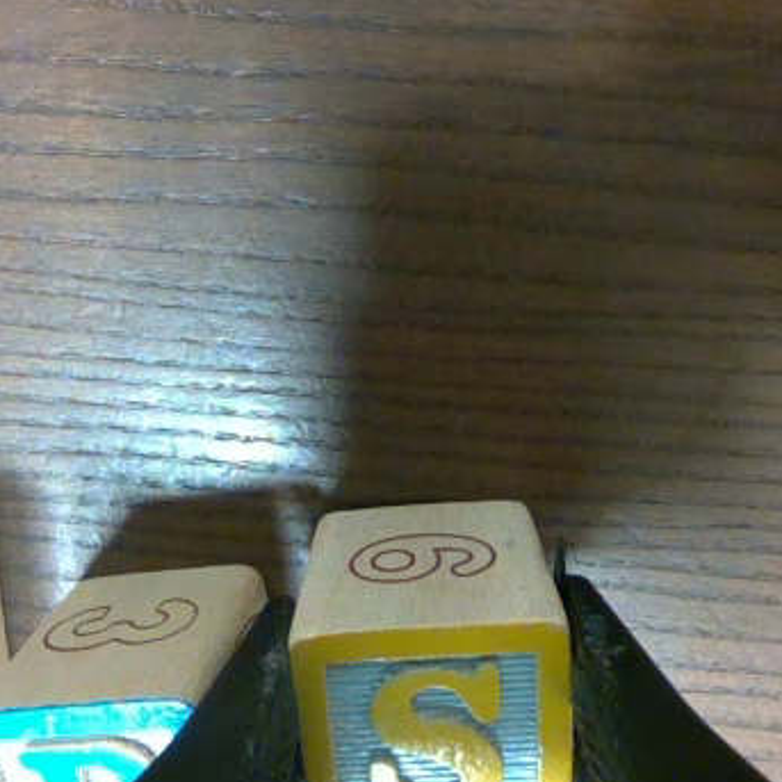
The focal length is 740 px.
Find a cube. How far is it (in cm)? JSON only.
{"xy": [429, 628], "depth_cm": 7.9}
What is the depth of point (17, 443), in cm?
10.6
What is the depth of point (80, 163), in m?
0.095
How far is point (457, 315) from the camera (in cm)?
9.8
